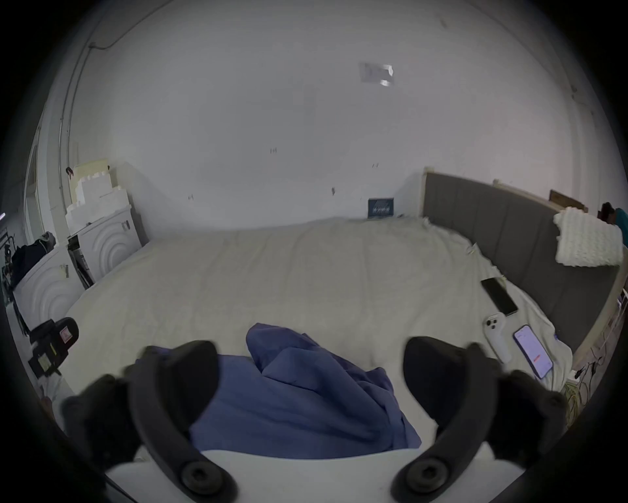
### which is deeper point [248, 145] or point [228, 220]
Point [228, 220]

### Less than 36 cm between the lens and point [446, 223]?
No

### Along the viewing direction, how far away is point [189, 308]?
Roughly 46.8 cm

